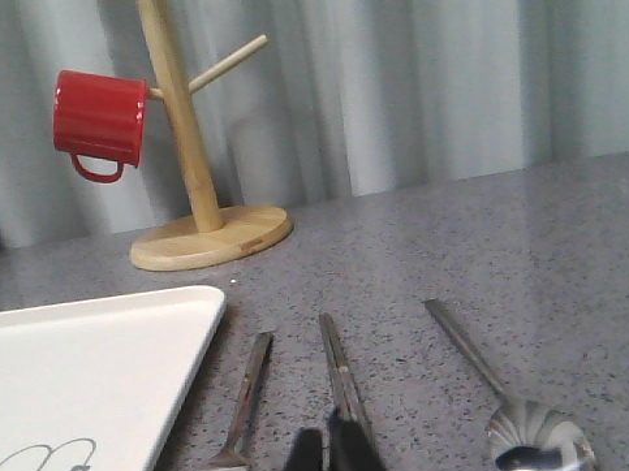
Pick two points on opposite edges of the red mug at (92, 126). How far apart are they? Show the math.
True size ≈ 6.6 cm
Opposite edges: (54, 122), (142, 132)
Size in the image = √((142 - 54)² + (132 - 122)²) = 89 px
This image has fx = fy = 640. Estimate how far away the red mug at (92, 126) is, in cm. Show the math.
Distance from the camera = focal length × true size / size in the image = 640 × 6.6 / 89 = 47.5 cm
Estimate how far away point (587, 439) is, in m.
0.257
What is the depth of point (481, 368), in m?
0.313
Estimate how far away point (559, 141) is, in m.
0.643
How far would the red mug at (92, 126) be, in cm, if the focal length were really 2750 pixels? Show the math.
Distance from the camera = focal length × true size / size in the image = 2750 × 6.6 / 89 = 203.9 cm
